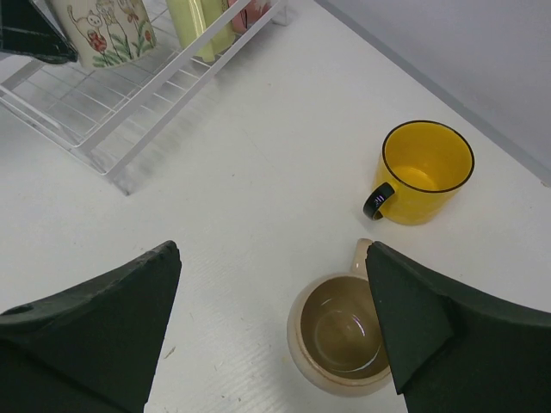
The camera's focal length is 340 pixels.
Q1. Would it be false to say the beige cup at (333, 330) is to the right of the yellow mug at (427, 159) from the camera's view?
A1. yes

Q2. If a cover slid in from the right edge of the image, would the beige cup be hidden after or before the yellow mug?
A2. after

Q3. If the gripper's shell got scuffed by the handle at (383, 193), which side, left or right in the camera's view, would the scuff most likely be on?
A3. right

